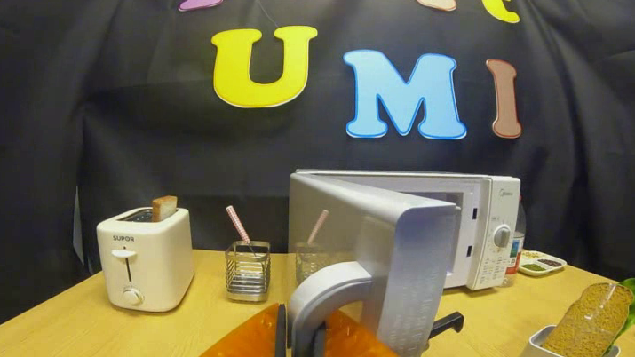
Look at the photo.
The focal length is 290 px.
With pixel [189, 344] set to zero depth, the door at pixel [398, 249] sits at -18.4 centimetres.
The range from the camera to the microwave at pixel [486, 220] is 44.0 centimetres.
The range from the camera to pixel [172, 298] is 37.9 centimetres.
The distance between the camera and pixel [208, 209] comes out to 76.4 centimetres.
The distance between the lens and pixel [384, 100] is 75.8 centimetres.
